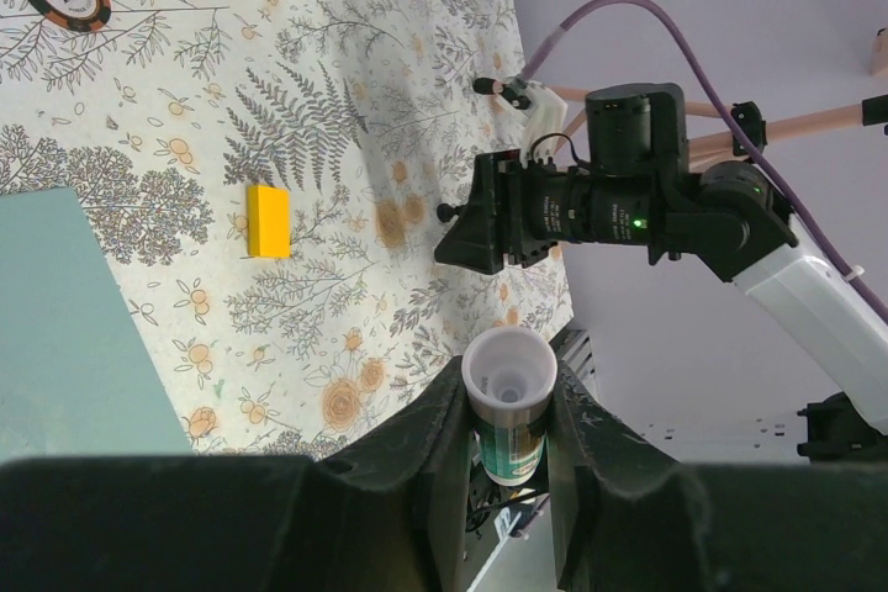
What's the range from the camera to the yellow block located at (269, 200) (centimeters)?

Looks like 37.6 cm.

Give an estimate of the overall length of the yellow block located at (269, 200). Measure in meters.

Around 0.049 m, longest side.

